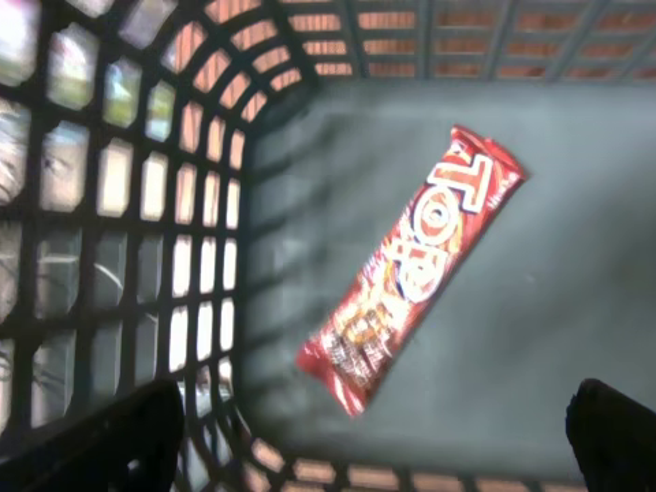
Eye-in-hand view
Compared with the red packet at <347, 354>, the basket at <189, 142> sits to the left in the photo.
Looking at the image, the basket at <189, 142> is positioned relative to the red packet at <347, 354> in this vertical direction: up.
